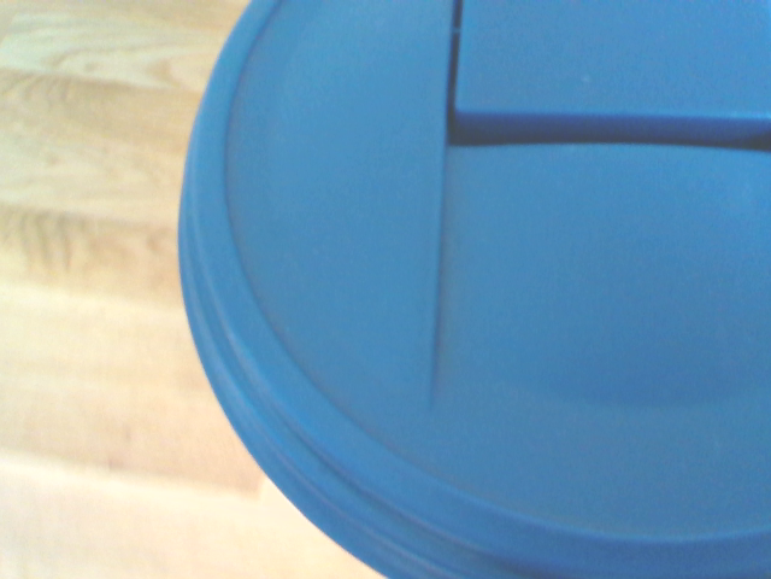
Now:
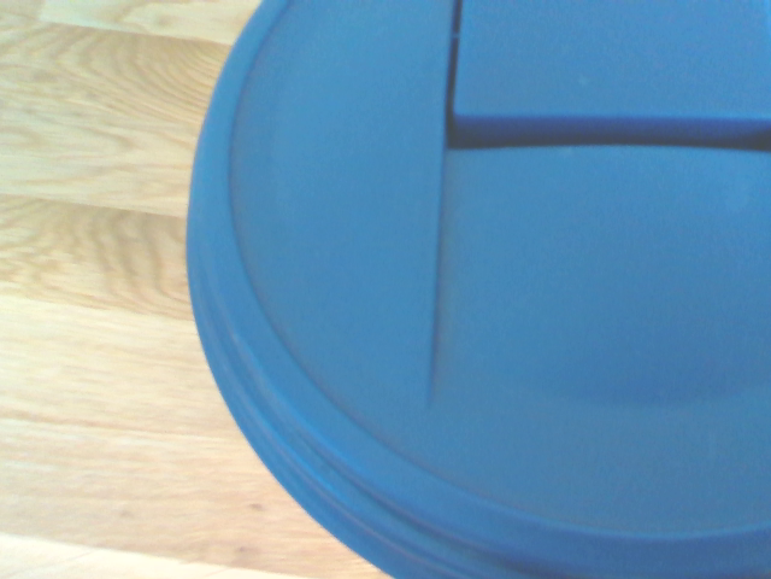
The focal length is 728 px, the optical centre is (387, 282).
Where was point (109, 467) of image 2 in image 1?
[16, 402]
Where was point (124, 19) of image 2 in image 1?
[60, 64]
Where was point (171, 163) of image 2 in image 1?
[87, 175]
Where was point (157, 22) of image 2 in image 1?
[85, 67]
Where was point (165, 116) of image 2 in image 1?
[85, 139]
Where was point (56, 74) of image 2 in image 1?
[2, 106]
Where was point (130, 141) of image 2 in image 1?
[55, 158]
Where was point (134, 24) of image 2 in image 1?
[67, 69]
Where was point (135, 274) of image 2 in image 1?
[50, 259]
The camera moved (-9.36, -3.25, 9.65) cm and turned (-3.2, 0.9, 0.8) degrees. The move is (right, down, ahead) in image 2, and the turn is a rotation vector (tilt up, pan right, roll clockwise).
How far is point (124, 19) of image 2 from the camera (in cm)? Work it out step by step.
Match in image 1: (60, 64)
Lens distortion: small
Without the rotation = (60, 64) rotated by (3.2, -0.9, -0.8) degrees = (37, 22)
Disparity in x = 37 − 124 = -87 px
Pixels from centre = 37 − 387 = -350 px
Depth = (focal length × move right − pixels from centre × move ahead) ÷ disparity = (728 × (-9.36) − (-350) × 9.65) ÷ (-87) = (-6814.08 − (-3377.5)) ÷ (-87) = -3436.58 ÷ (-87) = 39.5 cm
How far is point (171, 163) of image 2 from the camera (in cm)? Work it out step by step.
Match in image 1: (87, 175)
Lens distortion: small
Without the rotation = (87, 175) rotated by (3.2, -0.9, -0.8) degrees = (69, 137)
Disparity in x = 69 − 171 = -102 px
Pixels from centre = 69 − 387 = -318 px
Depth = (focal length × move right − pixels from centre × move ahead) ÷ disparity = (728 × (-9.36) − (-318) × 9.65) ÷ (-102) = (-6814.08 − (-3068.7)) ÷ (-102) = -3745.38 ÷ (-102) = 36.7 cm
